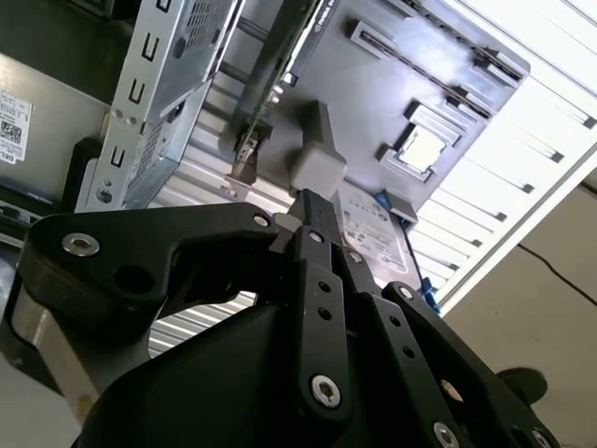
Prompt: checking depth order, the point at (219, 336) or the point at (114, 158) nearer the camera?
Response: The point at (219, 336).

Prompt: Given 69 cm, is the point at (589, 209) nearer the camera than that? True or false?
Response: False.

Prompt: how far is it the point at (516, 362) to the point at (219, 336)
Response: 210.1 cm.

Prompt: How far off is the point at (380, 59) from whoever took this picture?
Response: 31.6 cm.

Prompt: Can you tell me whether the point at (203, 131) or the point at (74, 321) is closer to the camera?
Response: The point at (74, 321).

